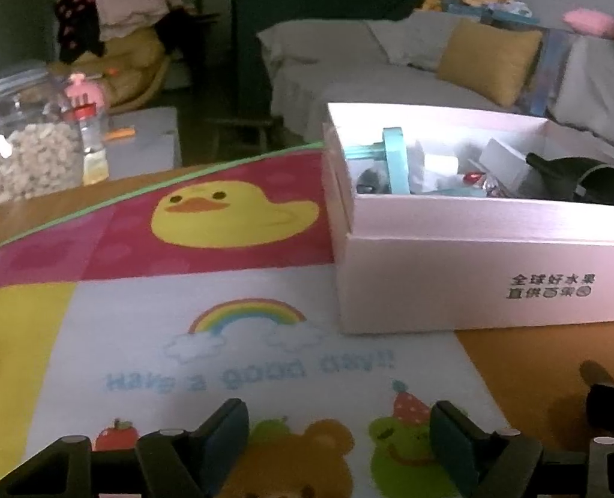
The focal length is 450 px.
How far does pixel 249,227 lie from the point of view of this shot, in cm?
approx. 29.9 centimetres
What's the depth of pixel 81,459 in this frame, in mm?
approx. 77 millimetres
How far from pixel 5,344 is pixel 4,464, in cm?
approx. 7.8 centimetres
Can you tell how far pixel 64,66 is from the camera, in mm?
approx. 2010 millimetres
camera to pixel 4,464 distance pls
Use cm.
approx. 13.2 centimetres
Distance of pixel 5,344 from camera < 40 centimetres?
yes
